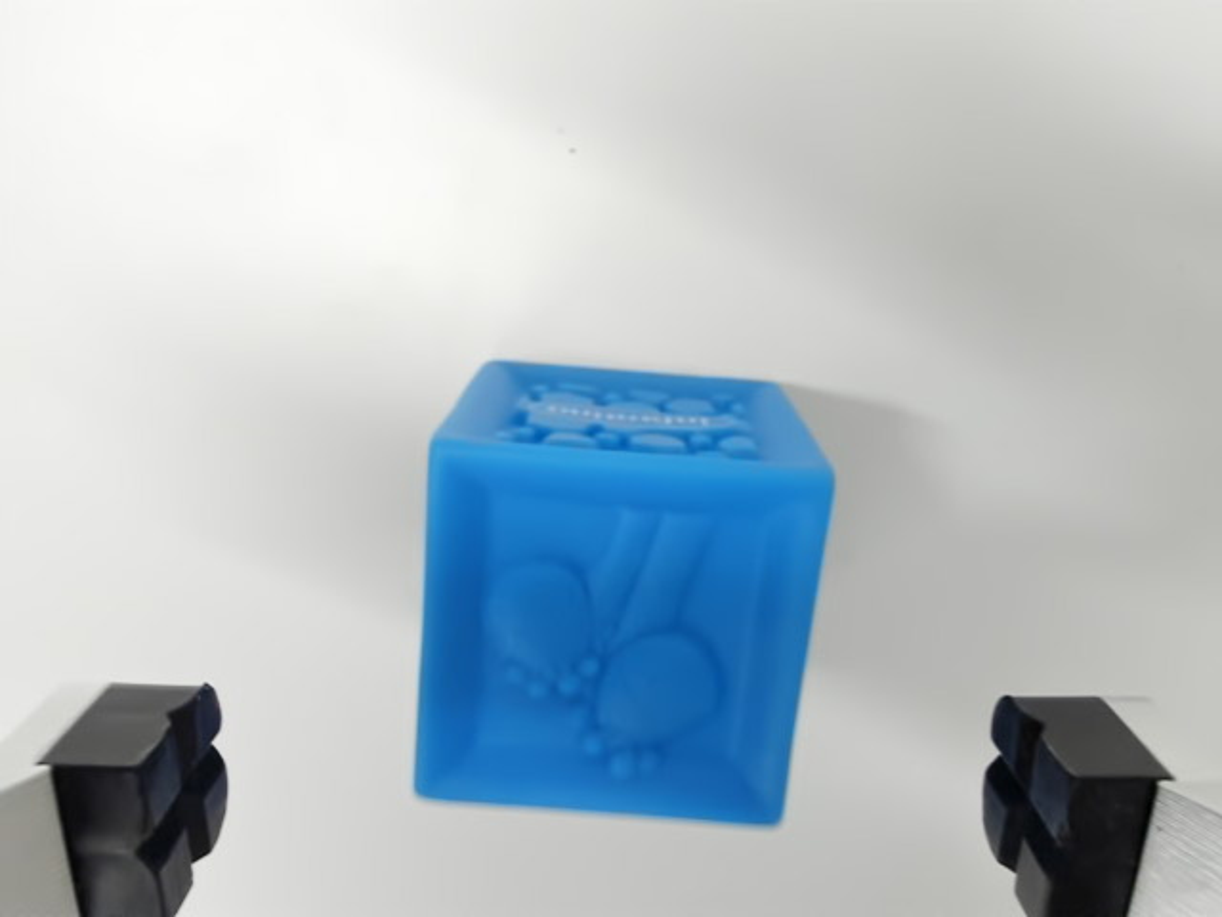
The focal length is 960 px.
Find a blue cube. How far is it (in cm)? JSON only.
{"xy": [631, 520], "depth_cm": 13.0}
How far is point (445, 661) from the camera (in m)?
0.135
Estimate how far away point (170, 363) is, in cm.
17.5
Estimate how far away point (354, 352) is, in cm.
17.4
